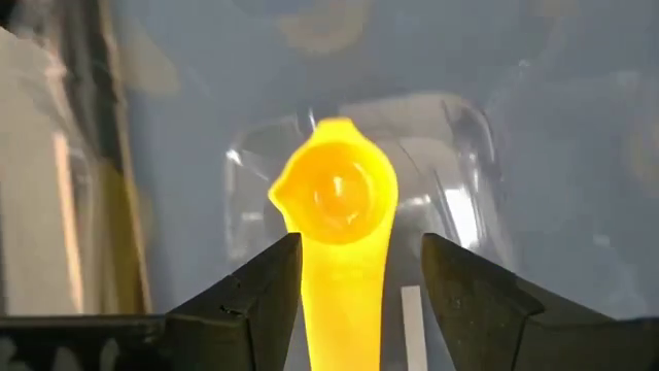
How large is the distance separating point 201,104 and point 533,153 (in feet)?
0.61

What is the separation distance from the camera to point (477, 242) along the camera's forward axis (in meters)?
0.17

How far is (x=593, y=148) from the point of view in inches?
6.54

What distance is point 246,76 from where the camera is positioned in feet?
0.65

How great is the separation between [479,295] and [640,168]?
0.15m

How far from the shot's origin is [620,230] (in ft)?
0.52

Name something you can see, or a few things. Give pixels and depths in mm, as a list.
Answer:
- small yellow plastic scoop [337, 206]: 170 mm

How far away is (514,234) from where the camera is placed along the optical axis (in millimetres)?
165

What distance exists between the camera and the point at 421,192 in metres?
0.17

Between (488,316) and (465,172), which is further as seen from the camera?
(465,172)

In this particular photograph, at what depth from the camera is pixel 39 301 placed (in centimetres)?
18.7

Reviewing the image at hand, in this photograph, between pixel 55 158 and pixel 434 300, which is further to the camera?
pixel 55 158

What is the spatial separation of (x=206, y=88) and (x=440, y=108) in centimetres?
13.6

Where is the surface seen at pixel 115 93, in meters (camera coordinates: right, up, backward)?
(-0.134, 0.059, -0.204)

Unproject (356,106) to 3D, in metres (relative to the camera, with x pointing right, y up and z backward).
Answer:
(0.013, 0.045, -0.184)

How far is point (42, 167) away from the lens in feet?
0.65

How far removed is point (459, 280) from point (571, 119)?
14.1 centimetres
